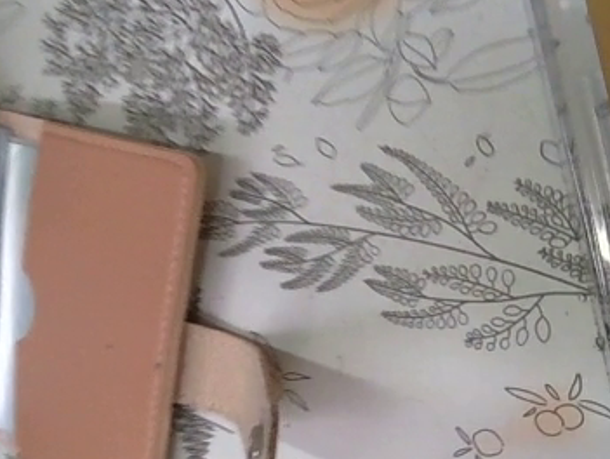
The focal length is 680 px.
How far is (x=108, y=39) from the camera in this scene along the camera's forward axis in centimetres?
18.4

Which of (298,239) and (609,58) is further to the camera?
(298,239)

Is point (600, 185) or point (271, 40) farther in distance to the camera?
point (271, 40)

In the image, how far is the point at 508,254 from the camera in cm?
13.6

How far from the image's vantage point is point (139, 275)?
0.166 meters

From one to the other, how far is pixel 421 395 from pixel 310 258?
0.039 meters

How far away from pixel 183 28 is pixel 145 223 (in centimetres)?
5.0

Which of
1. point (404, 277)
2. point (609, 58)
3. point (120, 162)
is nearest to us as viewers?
point (609, 58)

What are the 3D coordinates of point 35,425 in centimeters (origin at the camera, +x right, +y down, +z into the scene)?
(-7.9, 5.7, 18.9)

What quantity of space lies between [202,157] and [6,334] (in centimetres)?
8.6

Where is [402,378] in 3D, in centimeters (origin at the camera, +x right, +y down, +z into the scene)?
(2.1, 3.2, 14.6)

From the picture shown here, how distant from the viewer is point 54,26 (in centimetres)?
19.4

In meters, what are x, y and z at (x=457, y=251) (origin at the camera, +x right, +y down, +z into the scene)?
(0.031, 0.005, 0.141)

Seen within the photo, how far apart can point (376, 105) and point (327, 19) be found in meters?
0.023

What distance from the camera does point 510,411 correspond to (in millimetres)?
135

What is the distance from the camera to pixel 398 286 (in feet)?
0.480

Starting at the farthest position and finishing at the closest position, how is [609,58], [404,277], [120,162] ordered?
[120,162]
[404,277]
[609,58]

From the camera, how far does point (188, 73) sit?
172 millimetres

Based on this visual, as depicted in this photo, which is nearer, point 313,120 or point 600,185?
point 600,185

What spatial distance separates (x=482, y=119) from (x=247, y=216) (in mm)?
58

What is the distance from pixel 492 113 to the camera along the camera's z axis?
13.8cm

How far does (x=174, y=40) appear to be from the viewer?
0.570 ft

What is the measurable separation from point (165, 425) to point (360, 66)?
9.7 cm
